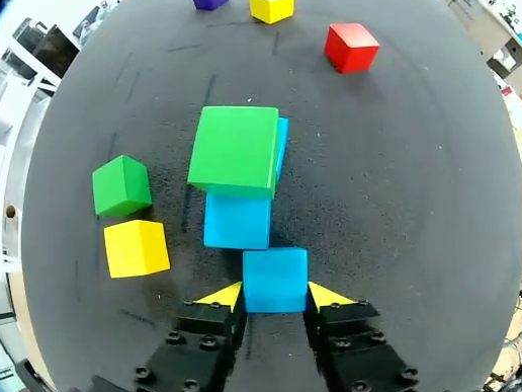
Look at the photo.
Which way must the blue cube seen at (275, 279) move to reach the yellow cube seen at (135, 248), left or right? Left.
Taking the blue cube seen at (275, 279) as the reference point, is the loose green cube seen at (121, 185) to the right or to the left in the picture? Left.
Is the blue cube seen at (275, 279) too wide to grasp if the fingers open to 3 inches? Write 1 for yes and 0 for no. 0
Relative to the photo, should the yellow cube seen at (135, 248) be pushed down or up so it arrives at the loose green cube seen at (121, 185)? Up.
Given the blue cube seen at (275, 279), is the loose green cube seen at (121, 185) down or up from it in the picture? Up.
